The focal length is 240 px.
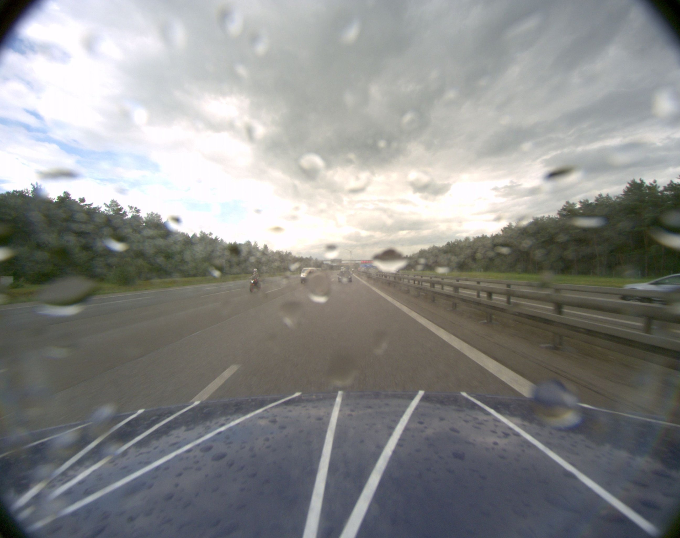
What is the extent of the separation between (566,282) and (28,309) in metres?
58.2

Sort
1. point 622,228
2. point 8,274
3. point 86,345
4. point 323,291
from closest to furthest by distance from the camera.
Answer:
point 86,345 < point 323,291 < point 8,274 < point 622,228

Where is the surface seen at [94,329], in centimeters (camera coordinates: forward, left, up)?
(748, 773, -180)

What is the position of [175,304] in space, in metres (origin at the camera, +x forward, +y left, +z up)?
(12.62, 8.77, -1.75)

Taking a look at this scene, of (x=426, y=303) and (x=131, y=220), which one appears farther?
(x=131, y=220)

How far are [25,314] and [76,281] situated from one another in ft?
88.3

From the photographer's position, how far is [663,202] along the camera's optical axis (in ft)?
116

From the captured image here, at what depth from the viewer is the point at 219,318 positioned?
8.67 meters

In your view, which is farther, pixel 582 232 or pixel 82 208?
pixel 582 232

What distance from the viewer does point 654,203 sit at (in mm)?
34993

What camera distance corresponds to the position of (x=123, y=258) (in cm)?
3526

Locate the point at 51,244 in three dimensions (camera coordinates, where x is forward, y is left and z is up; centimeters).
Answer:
(2927, 3550, 334)

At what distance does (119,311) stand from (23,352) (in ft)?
20.4

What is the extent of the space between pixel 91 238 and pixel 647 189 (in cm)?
8413

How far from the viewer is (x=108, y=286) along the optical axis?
2609 cm

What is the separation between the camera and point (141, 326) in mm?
7638

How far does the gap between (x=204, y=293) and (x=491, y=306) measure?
19481 millimetres

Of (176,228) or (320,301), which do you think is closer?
(320,301)

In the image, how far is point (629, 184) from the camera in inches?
1511

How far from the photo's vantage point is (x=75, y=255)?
29.7 meters

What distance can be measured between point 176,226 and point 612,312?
6749 centimetres

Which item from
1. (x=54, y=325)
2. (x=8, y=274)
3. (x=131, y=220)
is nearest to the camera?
(x=54, y=325)

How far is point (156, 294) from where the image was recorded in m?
19.2
